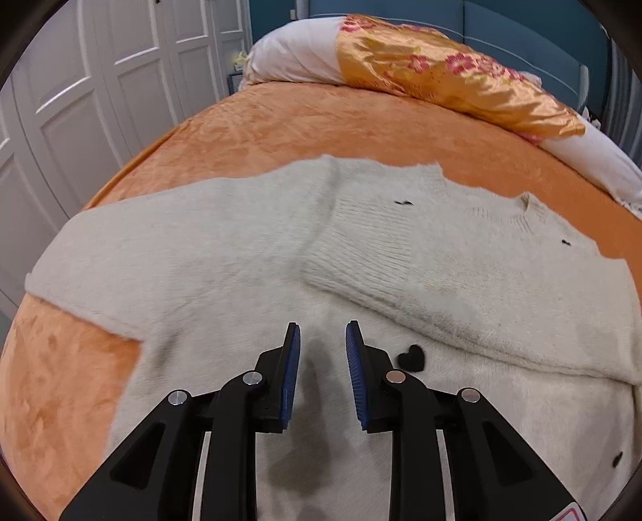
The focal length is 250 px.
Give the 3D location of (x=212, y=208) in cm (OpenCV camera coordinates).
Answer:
(-10.2, -5.7, 21.1)

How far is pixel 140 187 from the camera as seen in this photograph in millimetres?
247

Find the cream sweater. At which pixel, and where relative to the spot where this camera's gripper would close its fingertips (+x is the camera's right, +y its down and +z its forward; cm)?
[224, 255], offset (-7.3, -4.5, 4.6)

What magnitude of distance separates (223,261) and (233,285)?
24 millimetres

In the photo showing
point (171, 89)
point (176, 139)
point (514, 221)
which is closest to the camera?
point (514, 221)

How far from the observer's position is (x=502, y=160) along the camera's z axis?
0.31m

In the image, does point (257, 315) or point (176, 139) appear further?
point (176, 139)

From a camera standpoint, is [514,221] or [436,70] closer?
[514,221]

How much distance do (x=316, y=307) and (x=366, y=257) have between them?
0.05 metres

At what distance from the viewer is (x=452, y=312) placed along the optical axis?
14.7 centimetres

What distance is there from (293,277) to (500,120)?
67.7 centimetres

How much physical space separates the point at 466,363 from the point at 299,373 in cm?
10.1

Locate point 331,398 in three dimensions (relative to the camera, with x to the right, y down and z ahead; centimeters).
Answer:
(0.5, 6.8, 11.8)

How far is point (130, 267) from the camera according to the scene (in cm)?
16.8

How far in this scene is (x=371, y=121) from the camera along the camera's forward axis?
0.37 m

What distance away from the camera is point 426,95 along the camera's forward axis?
498 millimetres

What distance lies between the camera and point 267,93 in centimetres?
51.4

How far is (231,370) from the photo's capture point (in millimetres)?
125
